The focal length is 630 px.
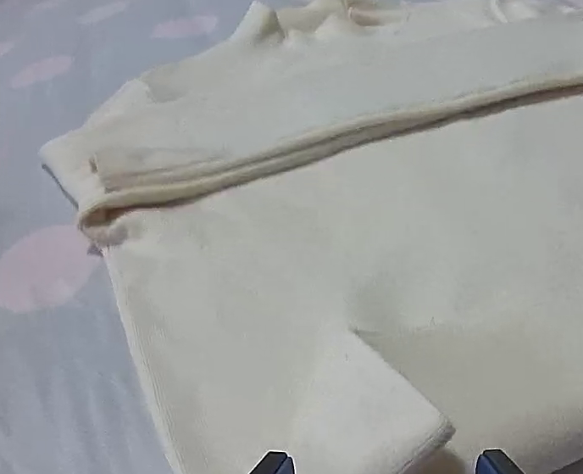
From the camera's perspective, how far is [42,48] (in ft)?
2.162

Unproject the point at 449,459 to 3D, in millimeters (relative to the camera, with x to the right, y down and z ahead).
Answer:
(43, 62, 164)

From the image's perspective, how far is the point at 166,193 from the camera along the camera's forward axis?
13.29 inches

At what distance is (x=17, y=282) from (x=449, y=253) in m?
0.229

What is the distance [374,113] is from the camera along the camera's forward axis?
1.196 feet

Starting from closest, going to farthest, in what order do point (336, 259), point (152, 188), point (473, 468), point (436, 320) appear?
point (473, 468) → point (436, 320) → point (336, 259) → point (152, 188)

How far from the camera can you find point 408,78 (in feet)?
1.325

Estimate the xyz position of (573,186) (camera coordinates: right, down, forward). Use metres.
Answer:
(0.141, -0.028, 0.296)

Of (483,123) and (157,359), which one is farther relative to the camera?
(483,123)

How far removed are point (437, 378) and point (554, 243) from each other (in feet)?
0.355

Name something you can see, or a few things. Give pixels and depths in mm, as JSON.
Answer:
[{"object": "cream sweater", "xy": [469, 225], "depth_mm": 285}]

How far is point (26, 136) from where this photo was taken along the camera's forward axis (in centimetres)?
47.4

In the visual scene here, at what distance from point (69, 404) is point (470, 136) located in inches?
10.00

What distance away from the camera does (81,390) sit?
0.830 feet

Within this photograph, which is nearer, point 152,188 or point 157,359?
point 157,359

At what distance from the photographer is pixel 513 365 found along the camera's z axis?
0.198 m

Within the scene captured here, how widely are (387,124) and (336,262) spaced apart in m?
0.116

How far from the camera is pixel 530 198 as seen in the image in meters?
0.293
